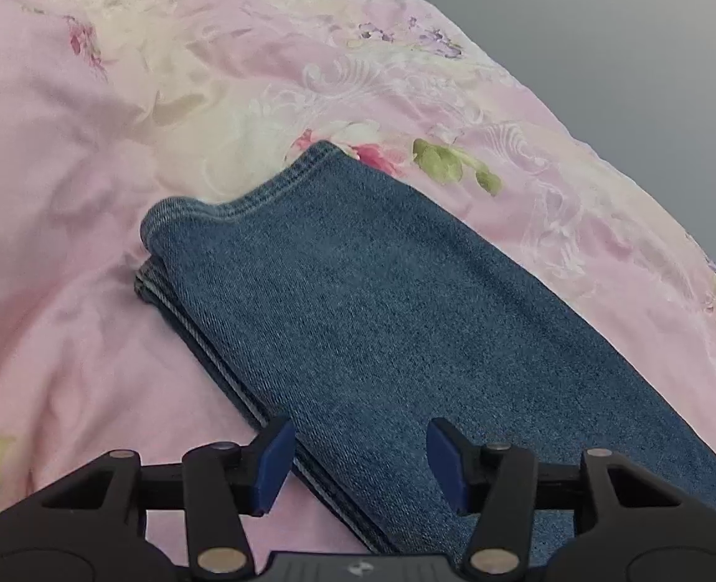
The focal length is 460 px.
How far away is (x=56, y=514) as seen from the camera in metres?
0.059

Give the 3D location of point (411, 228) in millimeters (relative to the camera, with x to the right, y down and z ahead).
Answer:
(36, -42, 309)

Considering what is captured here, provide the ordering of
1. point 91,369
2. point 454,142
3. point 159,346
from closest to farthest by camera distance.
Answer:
point 91,369 → point 159,346 → point 454,142

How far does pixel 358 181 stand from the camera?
318 millimetres

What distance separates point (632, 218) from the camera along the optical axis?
47.0 cm

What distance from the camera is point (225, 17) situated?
1.523ft

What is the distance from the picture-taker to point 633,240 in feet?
1.487

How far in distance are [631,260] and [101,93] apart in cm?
51.3

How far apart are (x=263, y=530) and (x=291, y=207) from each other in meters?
0.193

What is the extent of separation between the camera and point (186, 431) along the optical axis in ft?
0.594

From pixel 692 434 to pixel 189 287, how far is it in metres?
0.352

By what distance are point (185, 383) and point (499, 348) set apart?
0.179m

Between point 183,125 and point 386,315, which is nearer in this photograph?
point 386,315

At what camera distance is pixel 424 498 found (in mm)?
190

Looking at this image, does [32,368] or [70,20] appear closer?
[32,368]

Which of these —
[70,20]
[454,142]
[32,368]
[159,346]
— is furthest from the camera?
[454,142]

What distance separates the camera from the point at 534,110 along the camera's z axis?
0.632 metres

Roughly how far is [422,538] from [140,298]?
0.178 meters

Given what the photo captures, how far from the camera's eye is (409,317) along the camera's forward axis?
0.261m

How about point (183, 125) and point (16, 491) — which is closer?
point (16, 491)

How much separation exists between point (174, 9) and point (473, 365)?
51.2 cm

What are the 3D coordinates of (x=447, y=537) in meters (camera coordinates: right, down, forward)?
(0.039, 0.108, 0.179)

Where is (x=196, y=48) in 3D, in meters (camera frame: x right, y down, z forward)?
(-0.168, -0.256, 0.415)
